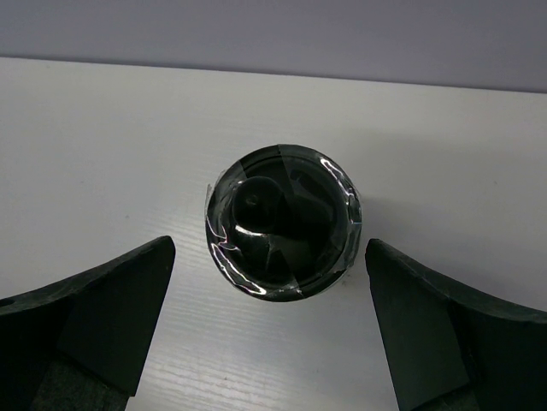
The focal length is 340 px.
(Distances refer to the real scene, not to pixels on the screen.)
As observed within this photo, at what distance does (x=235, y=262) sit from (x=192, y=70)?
201 mm

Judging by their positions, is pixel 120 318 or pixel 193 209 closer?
pixel 120 318

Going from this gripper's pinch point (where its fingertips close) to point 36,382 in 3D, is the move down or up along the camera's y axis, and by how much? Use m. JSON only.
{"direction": "down", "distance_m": 0.019}

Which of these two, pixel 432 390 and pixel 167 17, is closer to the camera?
pixel 432 390

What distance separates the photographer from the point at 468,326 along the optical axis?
0.220 ft

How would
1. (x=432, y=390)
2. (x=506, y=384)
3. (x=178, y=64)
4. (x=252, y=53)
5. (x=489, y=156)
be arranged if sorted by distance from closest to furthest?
(x=506, y=384) → (x=432, y=390) → (x=489, y=156) → (x=252, y=53) → (x=178, y=64)

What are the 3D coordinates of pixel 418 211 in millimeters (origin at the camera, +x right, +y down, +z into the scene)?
(89, 5, 217)

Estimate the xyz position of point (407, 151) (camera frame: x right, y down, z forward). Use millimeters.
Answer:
(85, -35, 225)

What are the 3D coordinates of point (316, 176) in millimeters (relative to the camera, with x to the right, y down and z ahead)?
(13, -10, 119)

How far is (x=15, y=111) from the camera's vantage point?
291 mm

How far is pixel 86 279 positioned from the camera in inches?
3.74

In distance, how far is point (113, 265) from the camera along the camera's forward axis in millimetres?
107

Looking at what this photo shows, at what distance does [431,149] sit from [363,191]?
0.05m

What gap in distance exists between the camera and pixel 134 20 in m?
0.23

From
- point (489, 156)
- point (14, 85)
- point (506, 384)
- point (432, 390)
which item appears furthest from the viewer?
point (14, 85)

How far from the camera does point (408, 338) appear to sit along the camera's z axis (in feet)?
0.33

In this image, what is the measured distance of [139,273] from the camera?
0.380 feet

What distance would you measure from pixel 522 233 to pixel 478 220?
26mm

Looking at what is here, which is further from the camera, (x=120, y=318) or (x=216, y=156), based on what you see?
(x=216, y=156)

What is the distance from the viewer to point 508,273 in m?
0.20

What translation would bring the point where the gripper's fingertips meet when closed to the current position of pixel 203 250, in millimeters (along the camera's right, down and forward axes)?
(-49, 15, 89)

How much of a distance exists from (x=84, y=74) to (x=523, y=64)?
0.33 metres

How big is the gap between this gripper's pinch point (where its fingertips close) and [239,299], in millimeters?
94

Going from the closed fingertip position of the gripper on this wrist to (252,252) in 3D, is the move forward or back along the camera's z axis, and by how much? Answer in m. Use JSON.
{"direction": "back", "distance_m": 0.033}

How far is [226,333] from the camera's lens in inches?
8.90

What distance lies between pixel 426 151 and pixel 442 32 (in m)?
0.07

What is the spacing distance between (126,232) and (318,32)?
0.19m
